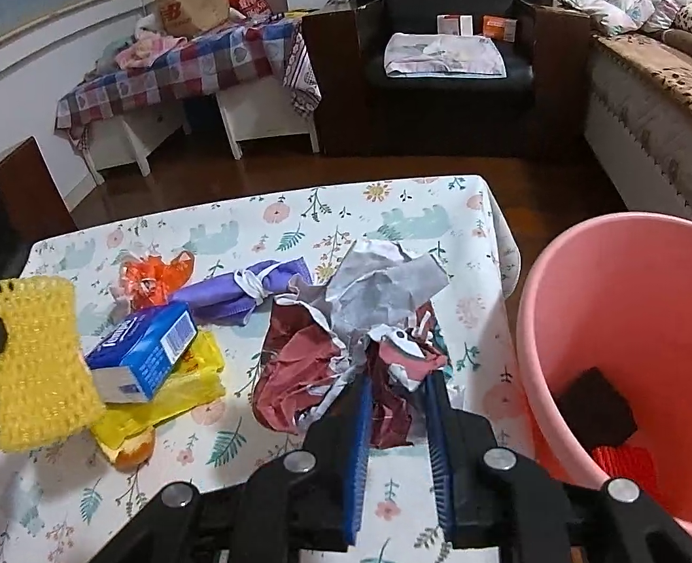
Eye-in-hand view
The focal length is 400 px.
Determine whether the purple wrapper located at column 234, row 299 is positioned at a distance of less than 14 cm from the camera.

No.

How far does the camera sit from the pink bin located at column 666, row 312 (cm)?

24.8

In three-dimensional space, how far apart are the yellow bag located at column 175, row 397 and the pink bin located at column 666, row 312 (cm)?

36.0

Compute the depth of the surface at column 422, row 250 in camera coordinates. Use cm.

28.5

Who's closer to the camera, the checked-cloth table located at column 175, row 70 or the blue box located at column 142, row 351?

blue box

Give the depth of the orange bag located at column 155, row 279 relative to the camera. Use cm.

26.5

